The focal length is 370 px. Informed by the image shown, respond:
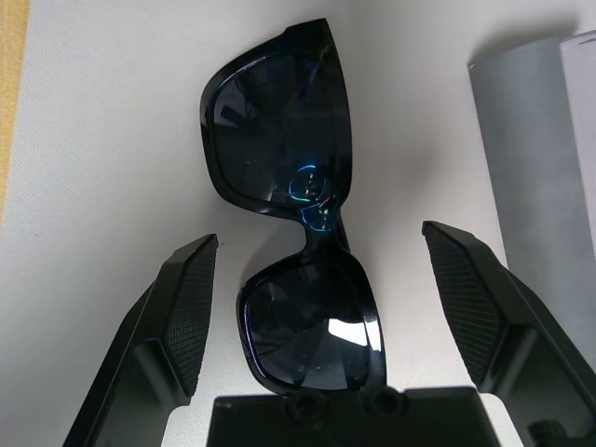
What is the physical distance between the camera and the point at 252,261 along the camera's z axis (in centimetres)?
14.9

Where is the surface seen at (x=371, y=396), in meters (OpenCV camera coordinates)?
(0.013, 0.029, 0.062)

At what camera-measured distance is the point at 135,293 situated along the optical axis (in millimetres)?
140

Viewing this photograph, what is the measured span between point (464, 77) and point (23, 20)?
0.176 m

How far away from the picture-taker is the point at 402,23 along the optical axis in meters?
0.157

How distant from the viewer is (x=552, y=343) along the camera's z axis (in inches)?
2.80

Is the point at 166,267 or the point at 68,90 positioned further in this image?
the point at 68,90

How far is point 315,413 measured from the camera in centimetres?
6.1

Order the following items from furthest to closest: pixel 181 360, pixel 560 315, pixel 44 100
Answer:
pixel 560 315, pixel 44 100, pixel 181 360

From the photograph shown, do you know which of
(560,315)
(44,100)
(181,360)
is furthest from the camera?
(560,315)

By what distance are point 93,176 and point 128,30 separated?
0.056m

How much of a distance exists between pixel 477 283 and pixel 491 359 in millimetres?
18

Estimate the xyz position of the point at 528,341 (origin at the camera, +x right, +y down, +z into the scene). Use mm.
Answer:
(48, 24, 75)

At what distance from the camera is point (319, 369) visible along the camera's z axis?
14.1 cm

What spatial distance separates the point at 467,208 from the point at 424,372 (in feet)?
0.258

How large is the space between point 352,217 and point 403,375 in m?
0.077

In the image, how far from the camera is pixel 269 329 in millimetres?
141

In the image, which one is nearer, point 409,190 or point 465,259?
point 465,259

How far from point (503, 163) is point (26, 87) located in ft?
0.626

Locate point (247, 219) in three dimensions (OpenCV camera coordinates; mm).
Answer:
(-19, -2, 147)

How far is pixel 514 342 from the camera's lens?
0.077 metres

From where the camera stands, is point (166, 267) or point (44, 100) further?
point (44, 100)

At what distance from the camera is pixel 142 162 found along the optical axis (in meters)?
0.138
